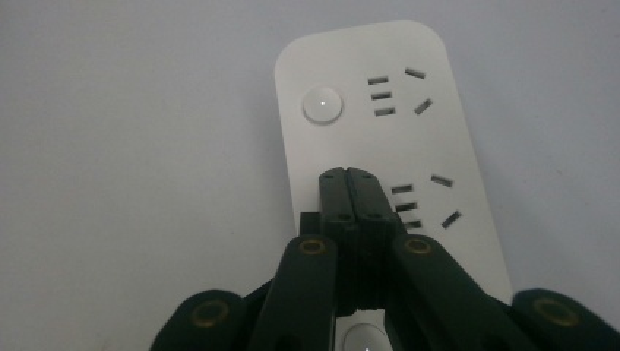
Set the gripper width for the round white button seen at column 322, row 98: how wide is it? (Unit: mm)
Roughly 14 mm
